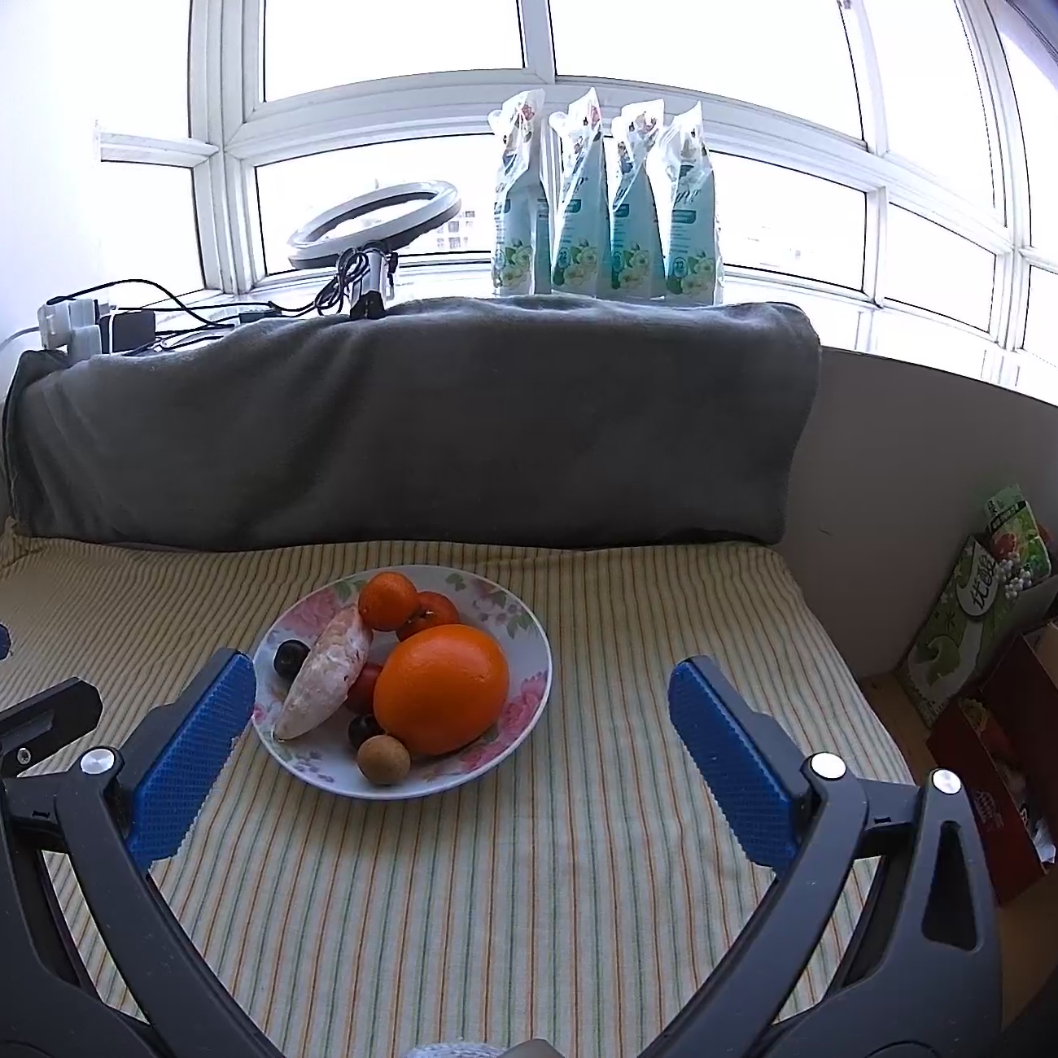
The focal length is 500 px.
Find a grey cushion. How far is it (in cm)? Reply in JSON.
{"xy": [405, 424], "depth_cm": 36.2}
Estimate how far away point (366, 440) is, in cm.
36.9
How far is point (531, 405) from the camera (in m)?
0.35
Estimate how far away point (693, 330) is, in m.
0.31
